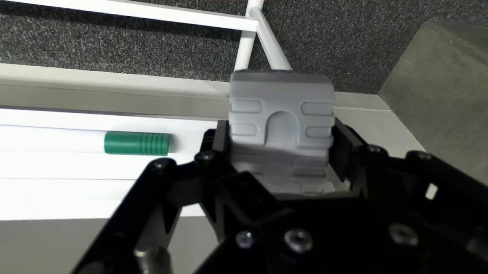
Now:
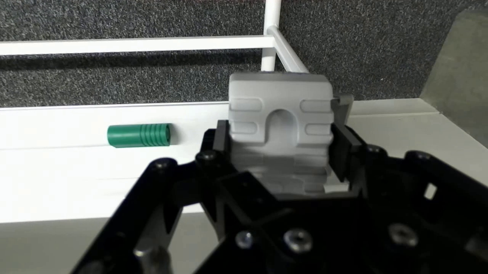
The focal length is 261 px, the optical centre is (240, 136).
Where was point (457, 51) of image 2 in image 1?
[416, 58]
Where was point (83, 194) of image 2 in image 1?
[67, 194]
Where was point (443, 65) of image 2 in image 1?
[402, 68]
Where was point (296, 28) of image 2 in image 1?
[277, 11]
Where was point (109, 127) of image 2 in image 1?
[107, 134]
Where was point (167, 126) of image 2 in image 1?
[168, 137]
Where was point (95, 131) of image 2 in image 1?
[92, 139]
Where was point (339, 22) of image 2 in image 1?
[319, 12]
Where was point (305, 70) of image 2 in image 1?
[289, 67]
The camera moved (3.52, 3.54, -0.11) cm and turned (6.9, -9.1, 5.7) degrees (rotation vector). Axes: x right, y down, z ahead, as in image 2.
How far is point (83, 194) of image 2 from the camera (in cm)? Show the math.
Match in image 1: (67, 194)
Lens distortion: small
With the camera's turn undone = (67, 194) rotated by (-6.9, 9.1, -5.7) degrees = (124, 236)
Disparity in y = 236 - 194 = 42 px
Pixels from centre = 236 - 136 = 100 px
Depth = (focal length × move down - pixels from centre × move ahead) / disparity = (261 × 3.54 - 100 × (-0.11)) / 42 = (923.94 - (-11)) / 42 = 934.94 / 42 = 22.3 cm
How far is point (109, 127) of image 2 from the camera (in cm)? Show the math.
Match in image 1: (107, 134)
Lens distortion: small
With the camera's turn undone = (107, 134) rotated by (-6.9, 9.1, -5.7) degrees = (157, 175)
Disparity in x = 157 - 109 = 48 px
Pixels from centre = 157 - 240 = -83 px
Depth = (focal length × move right - pixels from centre × move ahead) / disparity = (261 × 3.52 - (-83) × (-0.11)) / 48 = (918.72 - 9.13) / 48 = 909.59 / 48 = 18.9 cm
